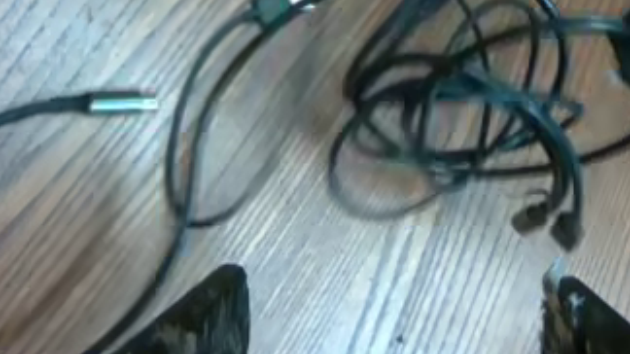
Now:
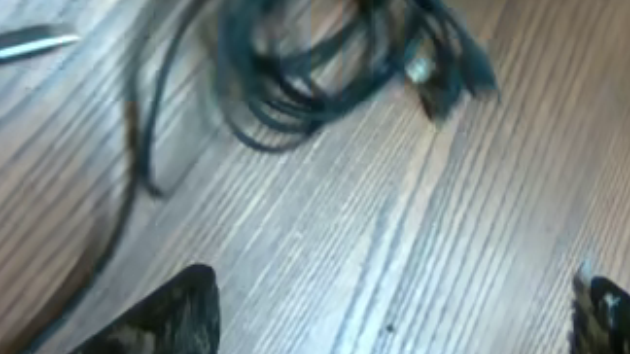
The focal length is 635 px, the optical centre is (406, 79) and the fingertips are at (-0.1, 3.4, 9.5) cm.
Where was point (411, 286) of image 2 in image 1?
[419, 298]
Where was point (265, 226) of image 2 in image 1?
[280, 243]
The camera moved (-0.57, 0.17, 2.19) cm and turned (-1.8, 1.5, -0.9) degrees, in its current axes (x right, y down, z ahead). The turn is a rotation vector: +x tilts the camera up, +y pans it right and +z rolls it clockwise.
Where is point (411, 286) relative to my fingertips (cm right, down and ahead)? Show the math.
In image 1: (419, 298)
Lens distortion: small, but the point shifts too little to triangulate reliably
Estimated depth ≈ 32.2 cm
Right of the camera = (x − centre x) × depth ÷ focal length = (411 − 406) × 32.2 ÷ 635 = 0.3 cm
Down from the camera = (y − centre y) × depth ÷ focal length = (286 − 79) × 32.2 ÷ 635 = 10.5 cm
Offset = (right, down, depth) − fingertips = (0.3, 10.5, 32.2) − (-0.1, 3.4, 9.5) = (0.4, 7.1, 22.7) cm
If I closed now, would that point be between the fingertips? no
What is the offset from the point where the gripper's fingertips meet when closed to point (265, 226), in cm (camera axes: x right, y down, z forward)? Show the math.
In image 1: (280, 243)
Lens distortion: small
Without the rotation = (280, 243) rotated by (1.8, -1.5, 0.9) degrees = (261, 221)
Disparity in y = 221 − 226 = -5 px, too small to triangulate
Estimated depth ≈ 28.9 cm
Right of the camera = (x − centre x) × depth ÷ focal length = (265 − 406) × 28.9 ÷ 635 = -6.4 cm
Down from the camera = (y − centre y) × depth ÷ focal length = (226 − 79) × 28.9 ÷ 635 = 6.7 cm
Offset = (right, down, depth) − fingertips = (-6.4, 6.7, 28.9) − (-0.1, 3.4, 9.5) = (-6.3, 3.3, 19.4) cm
If I closed now, would that point be between the fingertips? no
